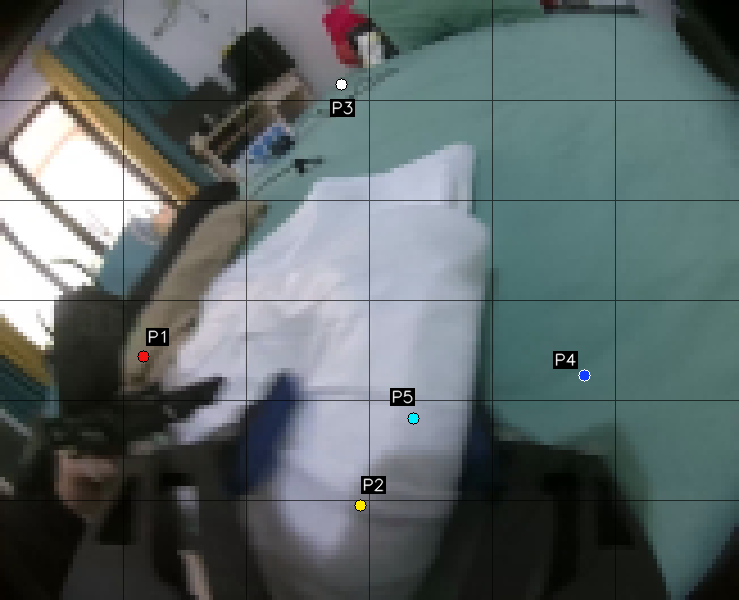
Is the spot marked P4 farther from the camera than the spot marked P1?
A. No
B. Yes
A.
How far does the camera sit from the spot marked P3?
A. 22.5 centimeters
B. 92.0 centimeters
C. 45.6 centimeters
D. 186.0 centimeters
B.
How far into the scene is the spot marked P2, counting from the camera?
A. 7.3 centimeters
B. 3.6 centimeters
A.
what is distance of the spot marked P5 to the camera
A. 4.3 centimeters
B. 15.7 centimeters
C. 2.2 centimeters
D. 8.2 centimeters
D.
